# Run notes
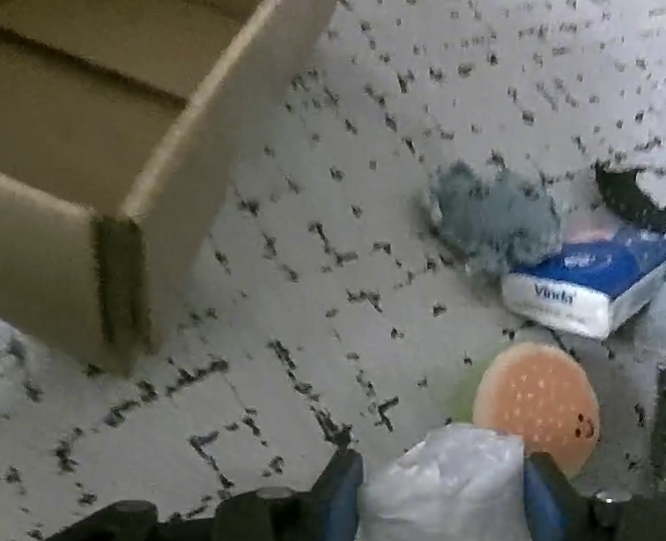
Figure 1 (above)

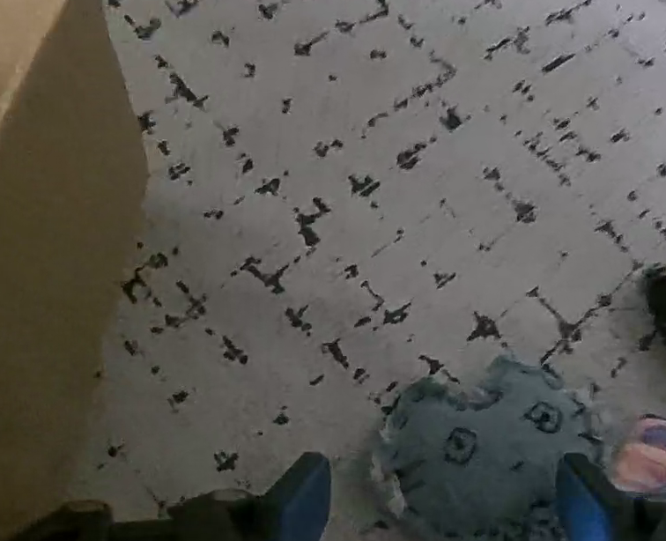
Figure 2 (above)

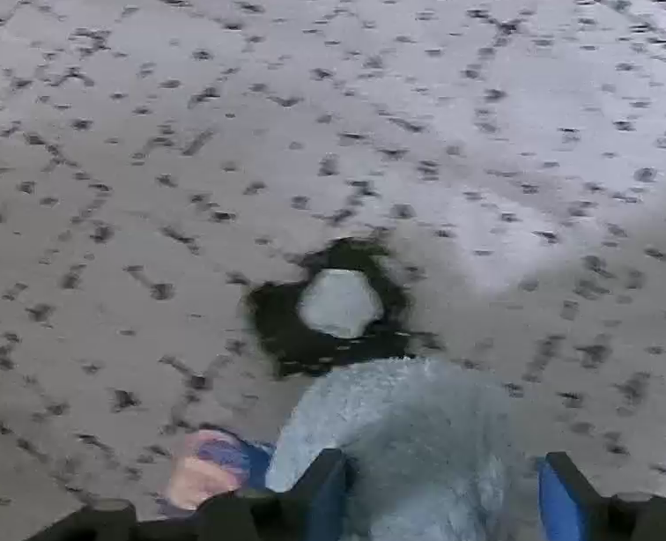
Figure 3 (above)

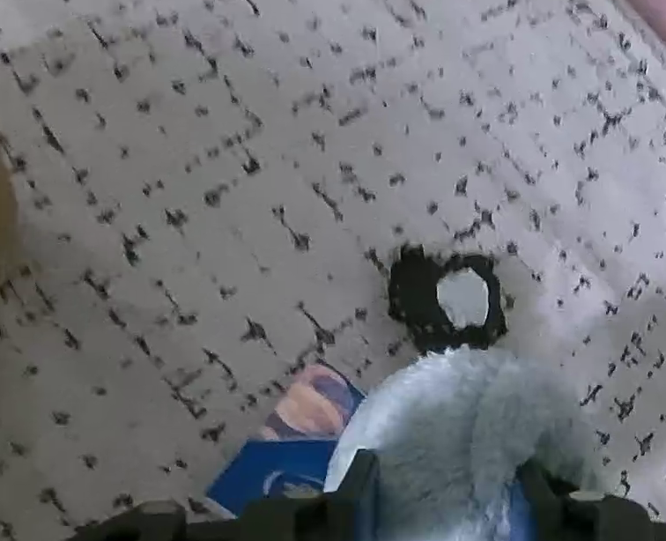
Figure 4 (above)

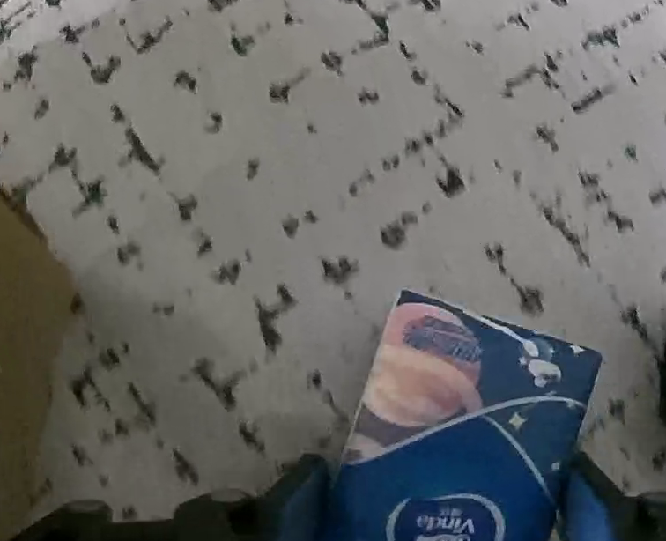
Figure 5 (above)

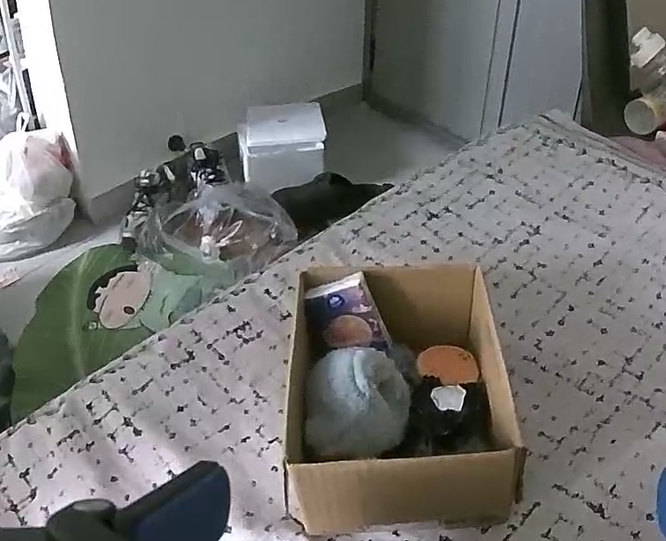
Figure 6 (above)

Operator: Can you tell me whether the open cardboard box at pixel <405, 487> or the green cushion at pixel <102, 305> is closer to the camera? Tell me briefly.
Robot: Looks like the open cardboard box.
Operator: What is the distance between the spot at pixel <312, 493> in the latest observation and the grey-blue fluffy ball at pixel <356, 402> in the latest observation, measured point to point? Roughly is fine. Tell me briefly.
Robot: Looks like 7 centimetres.
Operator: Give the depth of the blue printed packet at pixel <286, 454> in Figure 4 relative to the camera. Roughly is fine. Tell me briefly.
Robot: Estimated at 22 centimetres.
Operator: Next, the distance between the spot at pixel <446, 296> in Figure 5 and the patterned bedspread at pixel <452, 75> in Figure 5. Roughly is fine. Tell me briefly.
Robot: Around 7 centimetres, point to point.
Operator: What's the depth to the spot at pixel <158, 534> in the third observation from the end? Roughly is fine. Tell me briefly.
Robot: I'd say 9 centimetres.
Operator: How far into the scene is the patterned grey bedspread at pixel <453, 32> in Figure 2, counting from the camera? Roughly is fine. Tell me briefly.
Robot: Depth: 24 centimetres.
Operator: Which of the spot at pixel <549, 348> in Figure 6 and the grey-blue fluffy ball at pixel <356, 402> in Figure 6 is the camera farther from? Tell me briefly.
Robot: I think the spot at pixel <549, 348> in Figure 6.
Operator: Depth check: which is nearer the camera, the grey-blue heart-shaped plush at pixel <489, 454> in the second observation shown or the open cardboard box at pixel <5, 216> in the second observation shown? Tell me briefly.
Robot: The open cardboard box.
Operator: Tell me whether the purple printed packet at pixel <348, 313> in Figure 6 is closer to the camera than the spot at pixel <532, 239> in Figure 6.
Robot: Yes
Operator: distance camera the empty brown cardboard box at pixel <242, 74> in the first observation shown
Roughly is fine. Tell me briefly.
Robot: It's about 18 centimetres away.
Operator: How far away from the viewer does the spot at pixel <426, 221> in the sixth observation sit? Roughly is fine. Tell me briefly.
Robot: Roughly 74 centimetres from the viewpoint.
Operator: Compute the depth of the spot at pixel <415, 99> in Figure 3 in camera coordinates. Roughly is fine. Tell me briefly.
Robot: I'd estimate 30 centimetres.
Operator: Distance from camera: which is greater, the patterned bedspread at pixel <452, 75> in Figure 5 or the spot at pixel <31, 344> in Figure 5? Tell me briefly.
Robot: The patterned bedspread at pixel <452, 75> in Figure 5, by depth.
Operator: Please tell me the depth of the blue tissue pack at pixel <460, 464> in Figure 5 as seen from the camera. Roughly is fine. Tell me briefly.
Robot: Estimated at 13 centimetres.
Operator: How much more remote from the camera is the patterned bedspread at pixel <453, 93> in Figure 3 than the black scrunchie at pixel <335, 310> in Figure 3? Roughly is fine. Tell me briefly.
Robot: The patterned bedspread at pixel <453, 93> in Figure 3 sits 7 centimetres further back.
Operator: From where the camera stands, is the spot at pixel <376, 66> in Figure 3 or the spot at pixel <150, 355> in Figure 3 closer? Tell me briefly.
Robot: Looks like the spot at pixel <150, 355> in Figure 3.
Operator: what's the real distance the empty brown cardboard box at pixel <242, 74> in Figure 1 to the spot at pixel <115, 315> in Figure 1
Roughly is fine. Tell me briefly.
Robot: About 8 centimetres apart.
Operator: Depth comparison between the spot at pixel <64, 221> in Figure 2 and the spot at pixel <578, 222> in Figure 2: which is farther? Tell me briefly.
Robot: The spot at pixel <578, 222> in Figure 2 is further away.
